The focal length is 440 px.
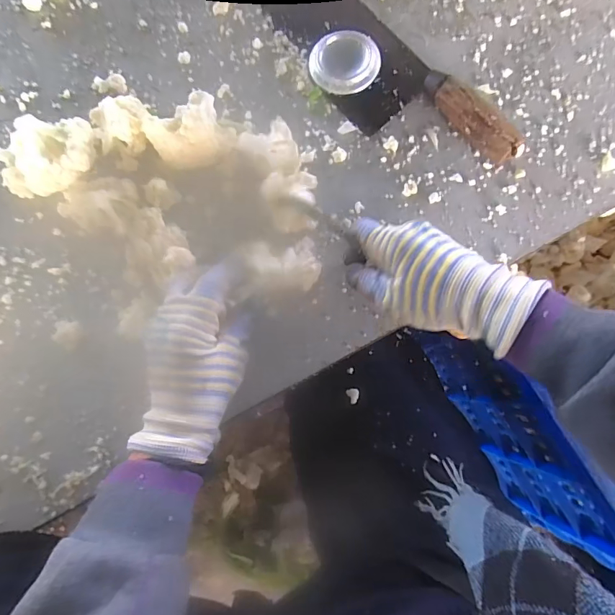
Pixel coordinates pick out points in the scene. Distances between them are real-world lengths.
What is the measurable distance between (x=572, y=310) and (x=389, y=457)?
6.81 inches

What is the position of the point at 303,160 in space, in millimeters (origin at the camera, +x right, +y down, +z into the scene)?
(-3, -129, 384)

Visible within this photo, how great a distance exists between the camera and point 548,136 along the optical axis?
39.4cm

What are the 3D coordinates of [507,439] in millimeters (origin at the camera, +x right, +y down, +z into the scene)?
(248, 164, 540)

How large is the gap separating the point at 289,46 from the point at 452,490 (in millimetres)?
398

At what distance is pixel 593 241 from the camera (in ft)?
1.639

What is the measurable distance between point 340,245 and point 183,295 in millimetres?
141

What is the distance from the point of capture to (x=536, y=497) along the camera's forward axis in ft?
1.761

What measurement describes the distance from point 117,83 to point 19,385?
274mm

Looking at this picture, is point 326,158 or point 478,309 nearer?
point 478,309

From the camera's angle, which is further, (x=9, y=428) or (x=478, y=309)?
(x=9, y=428)

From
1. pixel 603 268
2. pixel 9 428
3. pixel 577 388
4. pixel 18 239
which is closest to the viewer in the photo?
pixel 577 388

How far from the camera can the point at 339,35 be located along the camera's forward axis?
15.26 inches

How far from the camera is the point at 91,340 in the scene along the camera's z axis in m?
0.353

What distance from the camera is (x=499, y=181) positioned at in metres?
0.384

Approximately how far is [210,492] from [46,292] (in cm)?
34.2

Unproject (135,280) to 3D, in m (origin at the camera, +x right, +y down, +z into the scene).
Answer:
(-0.142, -0.022, 0.358)

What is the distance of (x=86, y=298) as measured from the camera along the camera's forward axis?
0.359 metres

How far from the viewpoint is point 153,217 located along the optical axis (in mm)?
354

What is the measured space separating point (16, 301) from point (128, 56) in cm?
24.5

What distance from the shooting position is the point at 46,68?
15.76 inches

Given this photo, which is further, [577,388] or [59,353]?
[59,353]

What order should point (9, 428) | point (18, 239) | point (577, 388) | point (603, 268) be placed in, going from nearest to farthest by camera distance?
point (577, 388)
point (9, 428)
point (18, 239)
point (603, 268)
